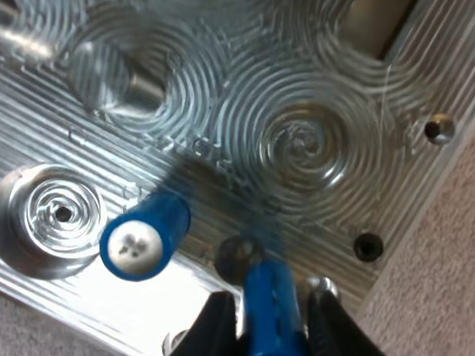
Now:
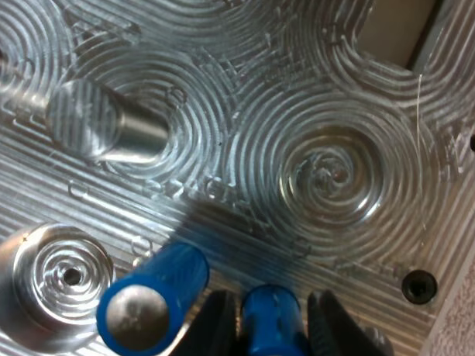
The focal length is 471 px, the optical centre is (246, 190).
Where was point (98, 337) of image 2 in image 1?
[85, 269]
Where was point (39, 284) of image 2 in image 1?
[32, 218]
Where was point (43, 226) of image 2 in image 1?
[40, 166]
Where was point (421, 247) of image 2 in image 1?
[373, 214]
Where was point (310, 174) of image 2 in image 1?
[286, 142]
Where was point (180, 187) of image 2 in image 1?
[170, 142]
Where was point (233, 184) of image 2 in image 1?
[218, 145]
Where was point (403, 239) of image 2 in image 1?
[359, 206]
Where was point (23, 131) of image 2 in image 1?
[30, 77]
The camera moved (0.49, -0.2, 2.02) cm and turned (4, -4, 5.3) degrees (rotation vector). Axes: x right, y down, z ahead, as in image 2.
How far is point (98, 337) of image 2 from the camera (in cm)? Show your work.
Same point in image 1: (85, 269)
Lens distortion: small
With the camera's turn undone = (85, 269) rotated by (-4, 4, -5.3) degrees = (128, 314)
Shift in x = 128 - 98 = 30 px
Pixels from centre = 128 - 246 = -118 px
Depth = (focal length · move right - pixels from centre · move ahead) / shift = (471 · 0.49 - (-118) · 2.02) / 30 = (230.79 - (-238.36)) / 30 = 469.15 / 30 = 15.6 cm
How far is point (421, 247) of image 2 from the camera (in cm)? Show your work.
Same point in image 1: (373, 214)
Lens distortion: small
With the camera's turn undone = (373, 214) rotated by (-4, 4, -5.3) degrees = (413, 234)
Shift in y = 234 - 247 = -13 px
Pixels from centre = 234 - 190 = 44 px
Depth = (focal length · move down - pixels from centre · move ahead) / shift = (471 · (-0.2) - 44 · 2.02) / (-13) = (-94.2 - 88.88) / (-13) = -183.08 / (-13) = 14.1 cm
